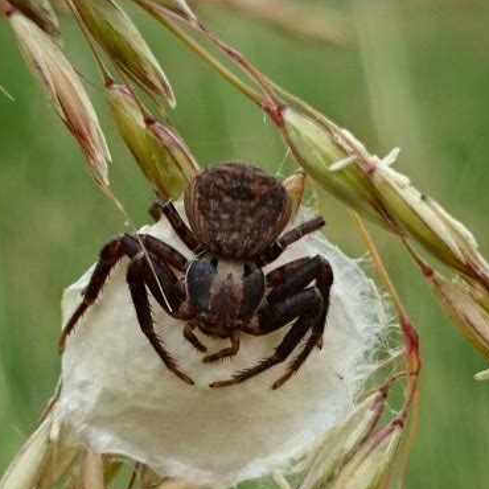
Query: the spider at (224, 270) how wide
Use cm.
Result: 1.0 cm.
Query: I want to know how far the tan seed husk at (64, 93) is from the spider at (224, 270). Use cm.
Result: 1.1 cm.
